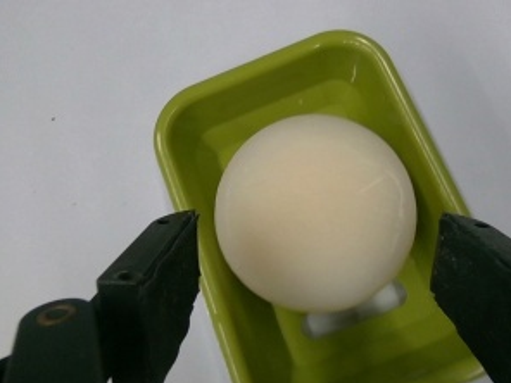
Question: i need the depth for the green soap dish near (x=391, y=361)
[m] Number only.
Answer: 0.130

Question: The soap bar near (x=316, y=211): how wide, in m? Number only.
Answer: 0.065

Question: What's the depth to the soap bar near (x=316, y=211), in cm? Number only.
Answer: 11.2

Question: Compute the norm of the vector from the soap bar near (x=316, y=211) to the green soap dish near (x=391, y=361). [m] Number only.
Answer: 0.062

